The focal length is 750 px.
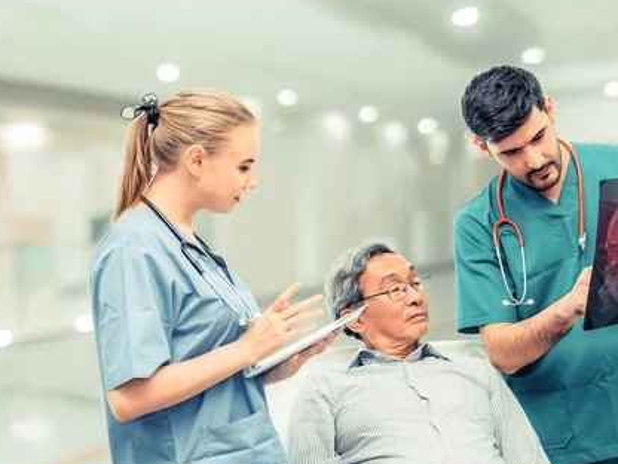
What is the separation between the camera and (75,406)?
3.88 metres

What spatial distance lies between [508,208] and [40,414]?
9.39 ft

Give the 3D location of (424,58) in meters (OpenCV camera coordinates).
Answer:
(0.52, -0.78, 3.39)

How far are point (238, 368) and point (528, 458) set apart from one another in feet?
2.74

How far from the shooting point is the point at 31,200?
162 inches

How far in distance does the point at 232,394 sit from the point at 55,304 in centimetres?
380

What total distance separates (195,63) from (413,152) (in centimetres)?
114

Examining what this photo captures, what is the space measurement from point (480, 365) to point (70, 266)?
3257 mm

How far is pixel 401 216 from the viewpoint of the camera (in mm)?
3669

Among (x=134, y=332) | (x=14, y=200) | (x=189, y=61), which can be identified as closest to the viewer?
(x=134, y=332)

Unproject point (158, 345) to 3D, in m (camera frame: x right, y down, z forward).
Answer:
(-0.22, 0.17, 1.08)

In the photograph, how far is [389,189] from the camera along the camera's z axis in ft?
12.2

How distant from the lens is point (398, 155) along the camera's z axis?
146 inches

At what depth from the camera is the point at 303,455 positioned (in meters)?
1.56

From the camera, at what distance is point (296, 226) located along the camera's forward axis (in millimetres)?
3756

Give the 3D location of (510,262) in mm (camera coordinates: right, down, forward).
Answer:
(438, 66, 1643)

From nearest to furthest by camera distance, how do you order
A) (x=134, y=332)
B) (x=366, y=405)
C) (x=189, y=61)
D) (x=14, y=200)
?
(x=134, y=332) < (x=366, y=405) < (x=189, y=61) < (x=14, y=200)

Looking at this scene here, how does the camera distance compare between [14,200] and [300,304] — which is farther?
[14,200]

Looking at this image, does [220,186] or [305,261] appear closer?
[220,186]

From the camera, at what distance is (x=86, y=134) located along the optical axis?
4238 mm

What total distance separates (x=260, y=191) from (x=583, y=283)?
2.42 metres

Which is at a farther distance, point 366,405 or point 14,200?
point 14,200

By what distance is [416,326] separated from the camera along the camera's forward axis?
1738 mm
